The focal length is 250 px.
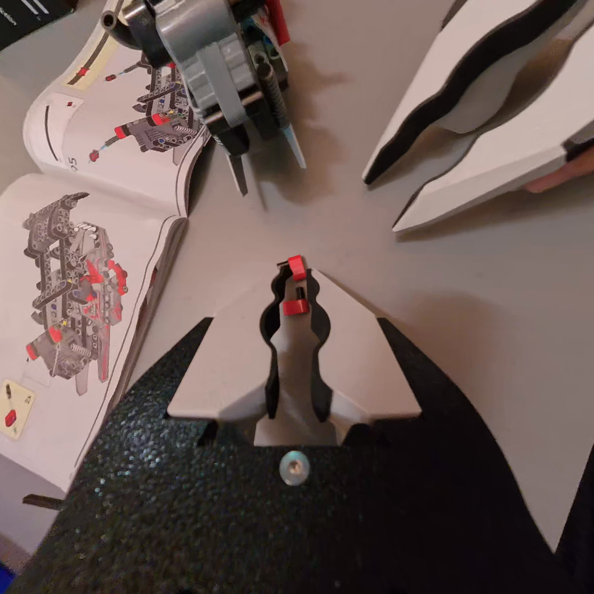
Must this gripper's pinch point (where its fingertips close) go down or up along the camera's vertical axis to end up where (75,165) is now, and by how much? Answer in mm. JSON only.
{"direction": "up", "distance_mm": 78}

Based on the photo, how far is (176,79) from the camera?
0.181 metres

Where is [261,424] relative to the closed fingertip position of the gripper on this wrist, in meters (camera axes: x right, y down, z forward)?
(-0.022, 0.093, 0.000)

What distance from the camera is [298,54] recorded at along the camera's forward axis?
0.173m

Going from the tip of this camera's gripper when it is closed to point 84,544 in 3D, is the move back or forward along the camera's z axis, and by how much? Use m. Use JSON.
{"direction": "back", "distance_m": 0.112}

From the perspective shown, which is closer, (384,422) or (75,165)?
(384,422)

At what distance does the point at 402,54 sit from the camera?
6.39 inches

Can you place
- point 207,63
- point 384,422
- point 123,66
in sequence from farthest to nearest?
point 123,66, point 207,63, point 384,422

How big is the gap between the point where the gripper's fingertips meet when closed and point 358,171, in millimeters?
77

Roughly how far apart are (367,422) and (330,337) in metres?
0.030

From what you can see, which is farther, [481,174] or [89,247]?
[89,247]

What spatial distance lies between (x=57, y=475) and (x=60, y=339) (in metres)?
0.088

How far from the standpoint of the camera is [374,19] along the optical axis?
167 mm

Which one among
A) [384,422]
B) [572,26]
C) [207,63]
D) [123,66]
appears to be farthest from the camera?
[123,66]

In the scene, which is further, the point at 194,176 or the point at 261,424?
the point at 194,176

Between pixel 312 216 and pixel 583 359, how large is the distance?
0.169 meters

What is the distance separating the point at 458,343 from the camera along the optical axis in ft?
0.467

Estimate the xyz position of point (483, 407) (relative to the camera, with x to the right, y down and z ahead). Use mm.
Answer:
(103, 61, 138)

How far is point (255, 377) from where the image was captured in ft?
0.240

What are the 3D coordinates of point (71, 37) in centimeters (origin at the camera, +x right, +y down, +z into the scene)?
(-18.2, -20.9, 20.1)

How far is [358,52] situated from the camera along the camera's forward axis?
0.167 m

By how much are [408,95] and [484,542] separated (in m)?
0.158

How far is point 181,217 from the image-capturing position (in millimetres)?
168

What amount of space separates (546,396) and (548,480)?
4.3 centimetres

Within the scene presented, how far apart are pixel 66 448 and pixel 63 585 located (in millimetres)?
182

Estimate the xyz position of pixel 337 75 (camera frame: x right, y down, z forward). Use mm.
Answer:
(27, -149, 167)

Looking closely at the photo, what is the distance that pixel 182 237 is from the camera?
173mm
